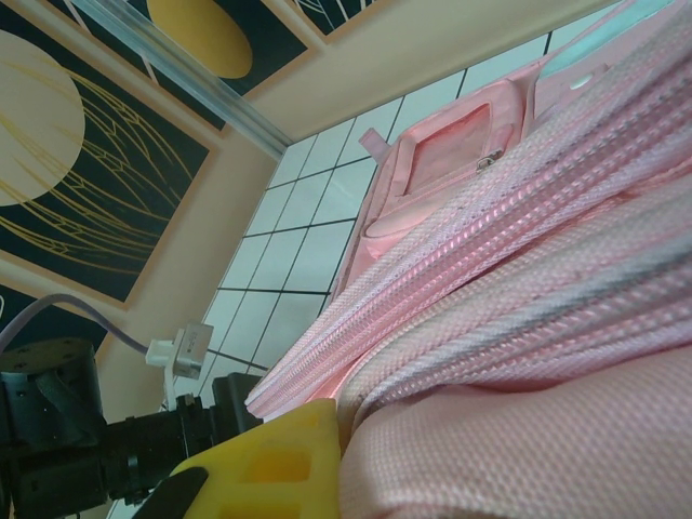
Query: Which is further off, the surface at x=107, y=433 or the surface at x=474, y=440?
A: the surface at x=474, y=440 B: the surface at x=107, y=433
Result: B
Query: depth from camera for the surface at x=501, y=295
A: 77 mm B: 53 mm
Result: A
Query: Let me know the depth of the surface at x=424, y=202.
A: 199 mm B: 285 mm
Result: B
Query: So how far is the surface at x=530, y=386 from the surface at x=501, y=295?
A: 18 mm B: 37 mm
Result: A
